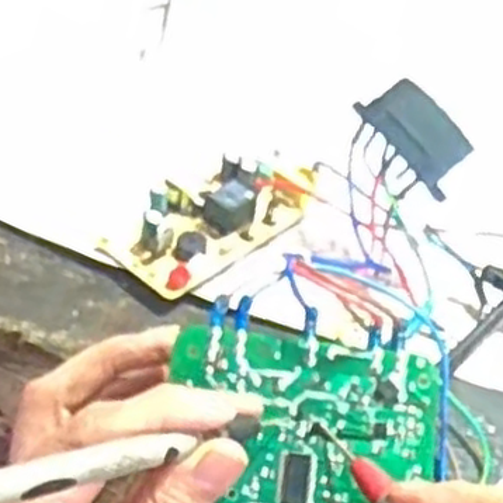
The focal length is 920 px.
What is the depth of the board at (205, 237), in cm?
41.3
